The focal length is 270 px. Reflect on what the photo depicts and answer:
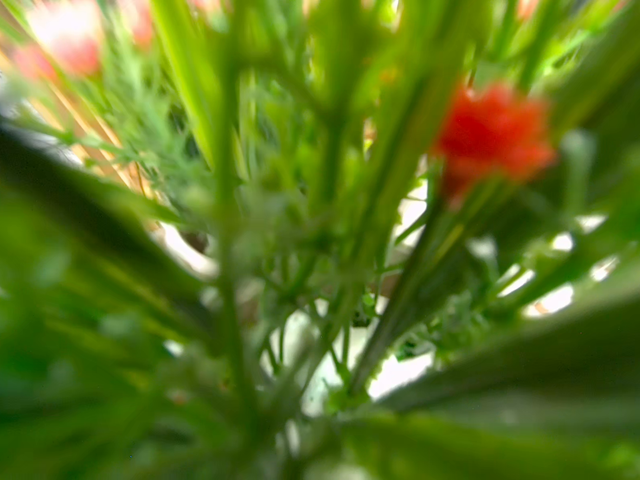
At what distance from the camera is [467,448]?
0.055 meters

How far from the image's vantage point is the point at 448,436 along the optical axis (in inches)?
2.26

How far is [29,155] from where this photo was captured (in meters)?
0.047

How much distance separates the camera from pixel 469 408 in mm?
65

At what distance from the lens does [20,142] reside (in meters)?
0.047

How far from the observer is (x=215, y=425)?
82mm

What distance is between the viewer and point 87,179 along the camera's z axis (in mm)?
52
